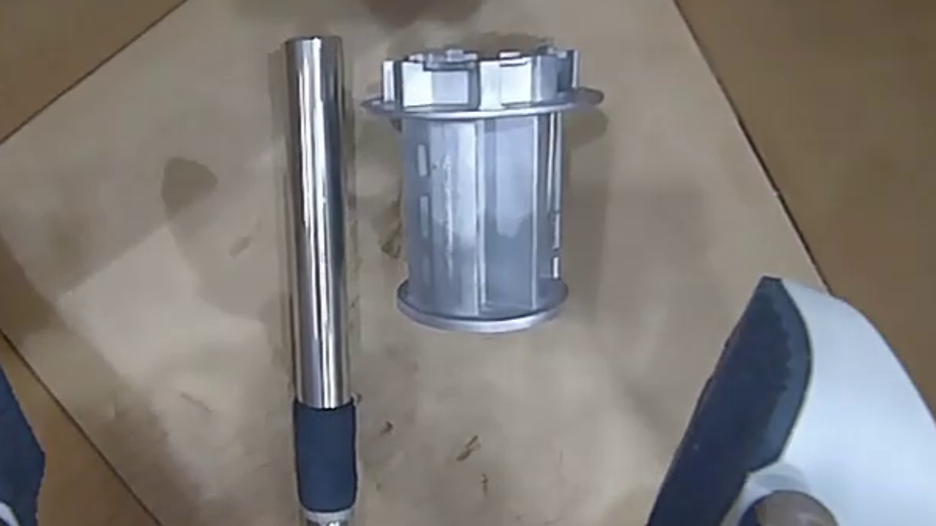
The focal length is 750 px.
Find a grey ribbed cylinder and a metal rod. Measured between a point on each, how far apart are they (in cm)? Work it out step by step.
Grey ribbed cylinder: pixel (485, 210), depth ~ 17.8 cm
Metal rod: pixel (315, 247), depth ~ 21.0 cm
Offset in the image plane ~ 4.4 cm
Depth offset = 21.0 - 17.8 = 3.2 cm
Straight-line distance = sqrt(offset in the image plane**2 + depth offset**2) = sqrt(4.4**2 + 3.2**2) = 5.4 cm
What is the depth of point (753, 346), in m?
0.094
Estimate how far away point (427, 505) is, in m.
0.245
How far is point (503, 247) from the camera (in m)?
0.182
